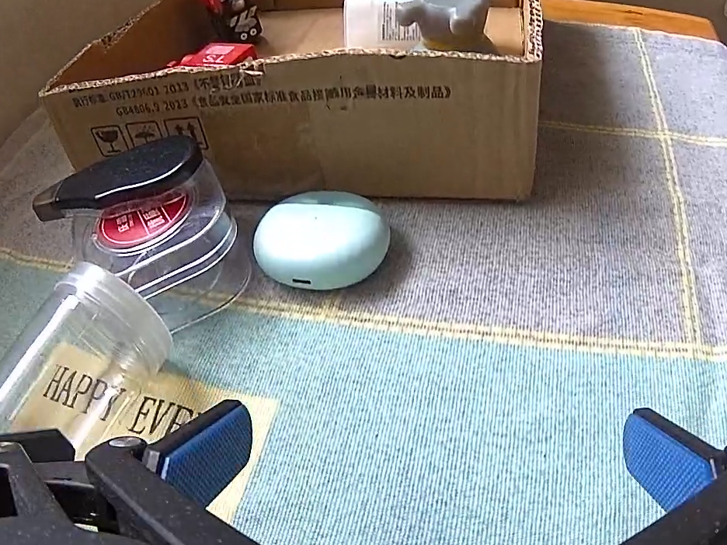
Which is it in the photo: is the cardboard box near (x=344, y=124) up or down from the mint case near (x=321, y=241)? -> Up.
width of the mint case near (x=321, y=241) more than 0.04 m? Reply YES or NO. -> YES.
